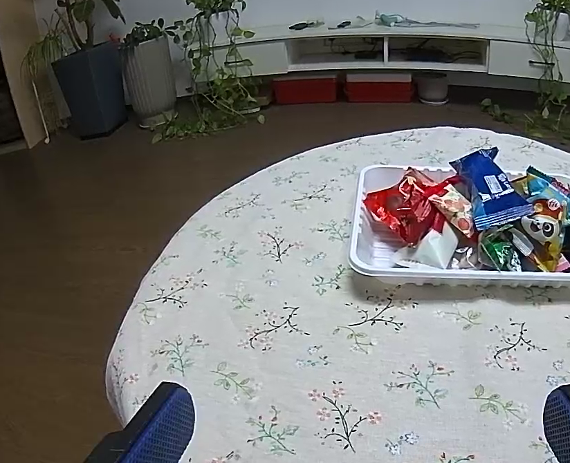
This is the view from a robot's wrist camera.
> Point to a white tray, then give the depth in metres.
x=490, y=279, 0.312 meters
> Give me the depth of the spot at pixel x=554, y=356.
0.258 meters.
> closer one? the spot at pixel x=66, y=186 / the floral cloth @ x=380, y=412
The floral cloth @ x=380, y=412.
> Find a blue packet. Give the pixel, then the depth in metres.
x=487, y=193, 0.349 meters
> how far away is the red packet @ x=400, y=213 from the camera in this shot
0.384 meters.
